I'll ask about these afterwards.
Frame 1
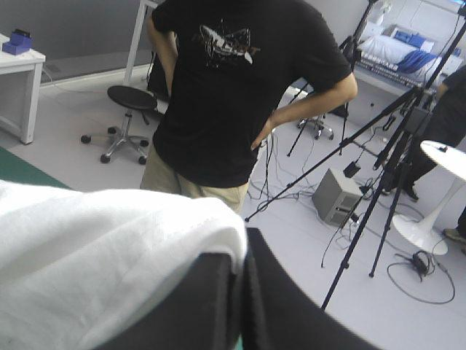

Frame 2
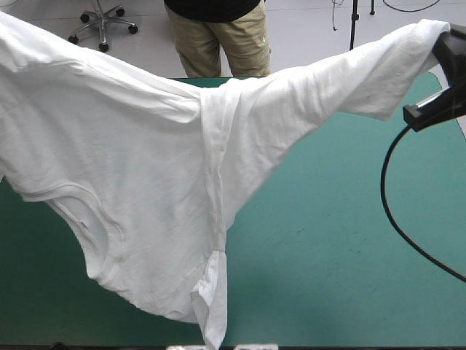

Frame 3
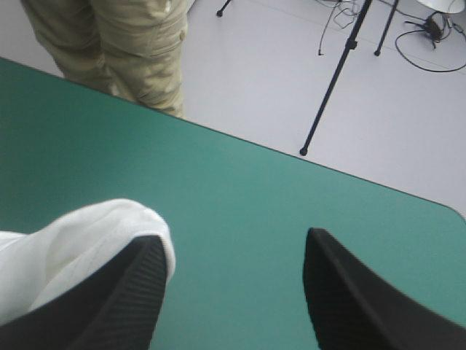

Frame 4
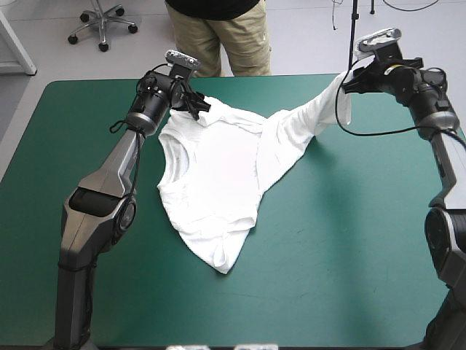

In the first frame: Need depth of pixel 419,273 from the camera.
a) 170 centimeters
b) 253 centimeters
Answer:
b)
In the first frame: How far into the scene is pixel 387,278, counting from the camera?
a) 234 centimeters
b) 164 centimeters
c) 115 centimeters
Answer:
a)
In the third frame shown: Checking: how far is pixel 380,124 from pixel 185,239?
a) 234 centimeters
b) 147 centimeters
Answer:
b)
